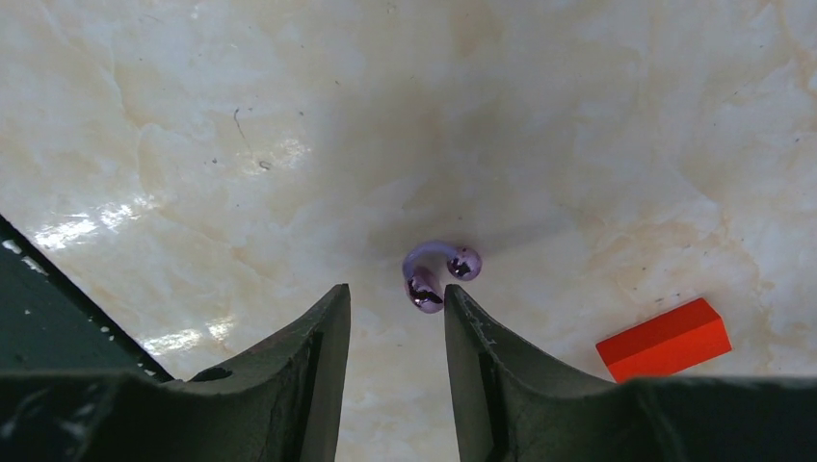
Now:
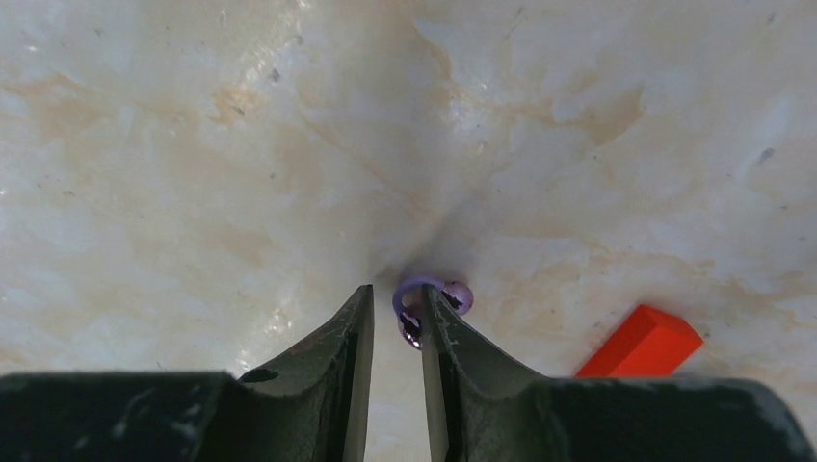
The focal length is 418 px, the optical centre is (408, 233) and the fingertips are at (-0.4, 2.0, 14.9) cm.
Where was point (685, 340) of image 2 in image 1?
[716, 342]
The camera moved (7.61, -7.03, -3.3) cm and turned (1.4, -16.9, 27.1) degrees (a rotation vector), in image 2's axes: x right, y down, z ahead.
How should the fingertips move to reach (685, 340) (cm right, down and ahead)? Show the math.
In image 1: (716, 342)
Lens distortion: small
Without the rotation = (716, 342) rotated by (-1.4, 16.9, -27.1) degrees = (995, 150)
Parallax in x = 995 − 685 = 310 px
Pixels from centre = 995 − 408 = 587 px
Depth = (focal length × move right − pixels from centre × move ahead) ÷ parallax = (418 × 7.61 − 587 × (-3.3)) ÷ 310 = (3180.98 − (-1937.1)) ÷ 310 = 5118.08 ÷ 310 = 16.5 cm
Right of the camera ≈ 11.1 cm
Down from the camera ≈ 4.3 cm
From the fingertips = (right, down, depth) − fingertips = (11.1, 4.3, 16.5) − (-0.4, 2.0, 14.9) = (11.5, 2.3, 1.6) cm
Is that point where the fingertips would close? no
